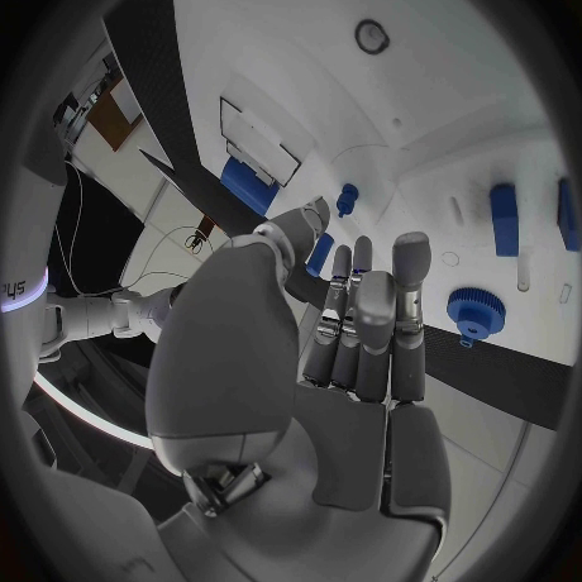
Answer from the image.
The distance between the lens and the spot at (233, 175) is 150 mm.
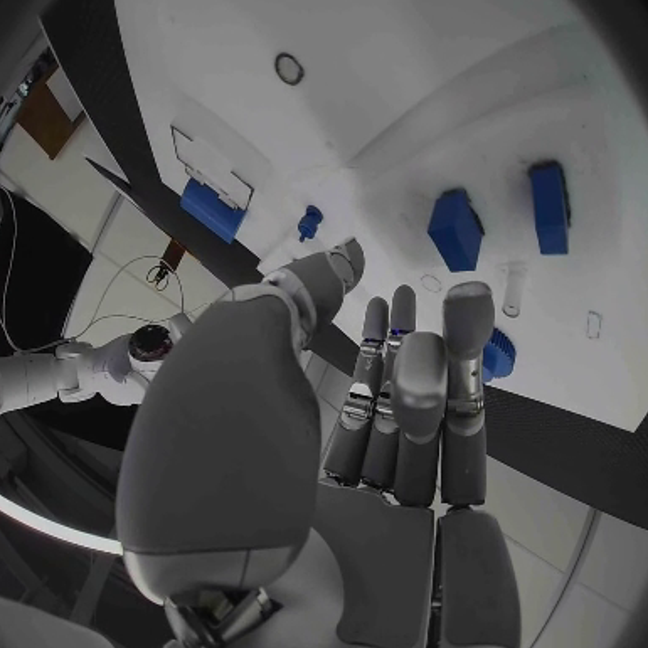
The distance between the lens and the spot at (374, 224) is 125 mm.
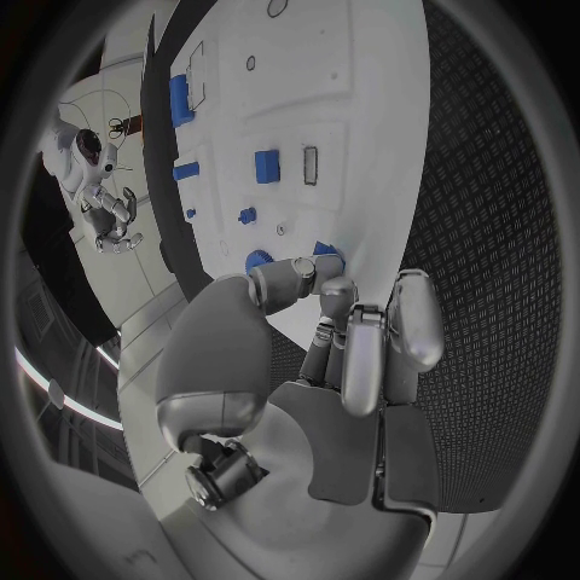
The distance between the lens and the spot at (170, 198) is 375 mm.
